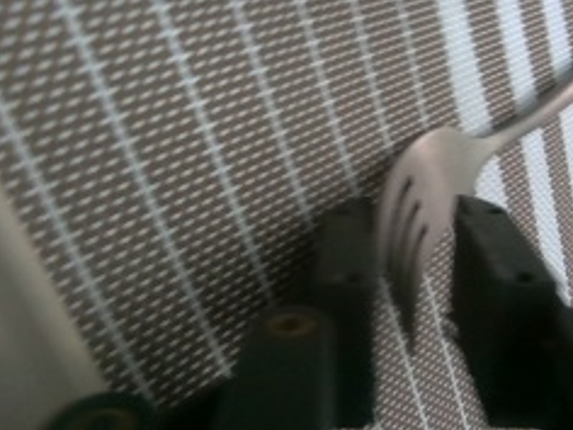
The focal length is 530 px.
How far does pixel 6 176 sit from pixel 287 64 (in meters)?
0.05

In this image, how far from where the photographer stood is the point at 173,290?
0.09m

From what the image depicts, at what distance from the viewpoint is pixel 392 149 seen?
4.37 inches

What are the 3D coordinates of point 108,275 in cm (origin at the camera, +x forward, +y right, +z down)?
(8.2, -2.6, 0.9)

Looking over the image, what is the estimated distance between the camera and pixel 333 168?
103 mm

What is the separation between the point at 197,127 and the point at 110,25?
0.02 metres

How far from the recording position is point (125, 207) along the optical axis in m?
0.08

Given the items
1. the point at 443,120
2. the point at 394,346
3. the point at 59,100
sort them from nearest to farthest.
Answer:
the point at 59,100 → the point at 394,346 → the point at 443,120

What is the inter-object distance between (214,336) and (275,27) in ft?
0.18

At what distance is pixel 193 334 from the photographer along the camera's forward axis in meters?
0.09

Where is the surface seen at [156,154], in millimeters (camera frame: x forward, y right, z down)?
(84, -19, -9)

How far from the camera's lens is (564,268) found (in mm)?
157

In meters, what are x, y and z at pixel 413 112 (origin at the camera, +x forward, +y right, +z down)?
(0.113, 0.028, -0.022)

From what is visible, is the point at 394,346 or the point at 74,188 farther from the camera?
the point at 394,346

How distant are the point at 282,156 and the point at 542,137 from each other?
87 millimetres

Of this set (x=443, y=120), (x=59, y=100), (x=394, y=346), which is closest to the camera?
(x=59, y=100)

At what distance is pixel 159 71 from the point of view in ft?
0.27

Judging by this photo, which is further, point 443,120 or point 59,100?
point 443,120

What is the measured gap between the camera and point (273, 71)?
0.305ft

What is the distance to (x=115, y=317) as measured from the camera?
83 millimetres

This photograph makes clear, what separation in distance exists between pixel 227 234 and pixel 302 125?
0.02 metres

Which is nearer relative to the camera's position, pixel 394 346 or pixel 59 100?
pixel 59 100

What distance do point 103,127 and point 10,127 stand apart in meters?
0.01
